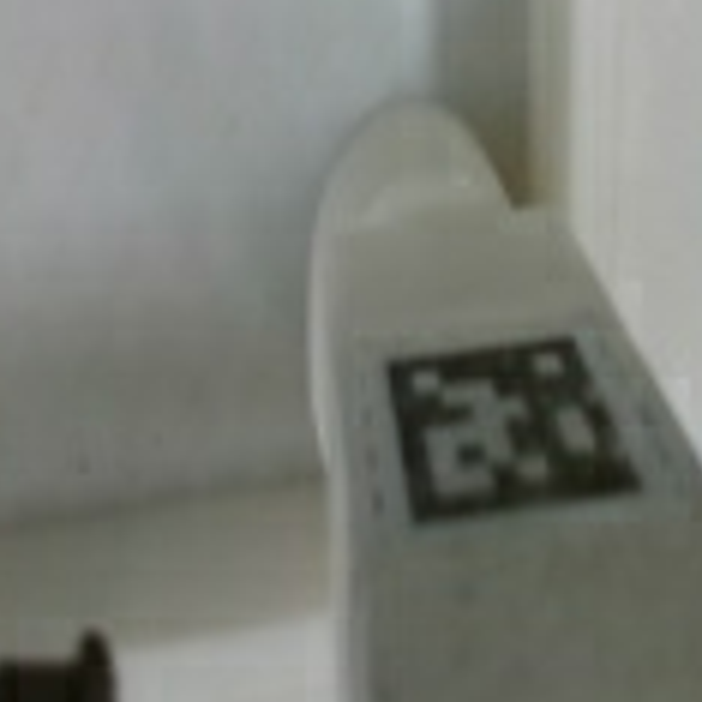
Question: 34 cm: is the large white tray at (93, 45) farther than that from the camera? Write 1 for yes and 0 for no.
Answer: 0

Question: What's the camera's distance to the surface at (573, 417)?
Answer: 8.8 cm.

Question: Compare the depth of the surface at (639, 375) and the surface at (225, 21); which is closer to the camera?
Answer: The surface at (639, 375).

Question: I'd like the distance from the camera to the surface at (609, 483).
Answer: 8.1 cm.

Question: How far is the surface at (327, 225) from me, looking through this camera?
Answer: 14.6 cm.

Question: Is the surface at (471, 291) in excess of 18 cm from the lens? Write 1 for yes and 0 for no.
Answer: 0

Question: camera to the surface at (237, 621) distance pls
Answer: 13.6 cm.

